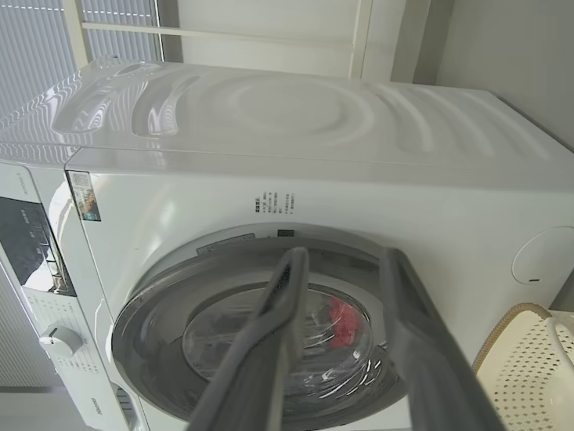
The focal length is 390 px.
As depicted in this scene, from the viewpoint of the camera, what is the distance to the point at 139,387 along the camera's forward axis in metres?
0.596

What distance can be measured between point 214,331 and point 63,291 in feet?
0.703

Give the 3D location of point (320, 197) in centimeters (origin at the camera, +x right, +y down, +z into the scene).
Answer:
(4.1, -2.1, 47.1)

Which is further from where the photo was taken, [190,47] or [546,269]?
[190,47]

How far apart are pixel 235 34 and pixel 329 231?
3.325 ft

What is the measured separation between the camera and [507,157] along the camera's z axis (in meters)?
0.548

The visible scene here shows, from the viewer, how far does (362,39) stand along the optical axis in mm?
1272

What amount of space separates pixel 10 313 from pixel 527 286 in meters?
2.287

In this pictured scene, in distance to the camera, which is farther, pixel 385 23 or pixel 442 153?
pixel 385 23

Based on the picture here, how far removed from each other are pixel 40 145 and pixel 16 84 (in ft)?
4.063

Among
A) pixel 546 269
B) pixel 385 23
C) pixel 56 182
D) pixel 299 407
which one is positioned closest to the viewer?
pixel 56 182

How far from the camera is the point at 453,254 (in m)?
0.522

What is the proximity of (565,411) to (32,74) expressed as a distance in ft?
5.872

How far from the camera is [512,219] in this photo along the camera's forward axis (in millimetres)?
489

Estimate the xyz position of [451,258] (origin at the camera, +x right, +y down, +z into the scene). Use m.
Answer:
(0.234, 0.061, 0.525)

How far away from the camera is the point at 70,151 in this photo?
1.538 feet

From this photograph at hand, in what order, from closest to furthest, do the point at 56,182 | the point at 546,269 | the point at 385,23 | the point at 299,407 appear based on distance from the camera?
the point at 56,182, the point at 546,269, the point at 299,407, the point at 385,23

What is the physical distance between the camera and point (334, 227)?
0.494m

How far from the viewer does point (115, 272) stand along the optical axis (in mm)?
535

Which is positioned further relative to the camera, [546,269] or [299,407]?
[299,407]

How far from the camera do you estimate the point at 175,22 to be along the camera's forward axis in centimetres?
130.4

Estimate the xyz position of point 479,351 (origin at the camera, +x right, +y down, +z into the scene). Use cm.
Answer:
(31.8, 22.6, 59.8)

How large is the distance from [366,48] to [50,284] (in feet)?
3.952
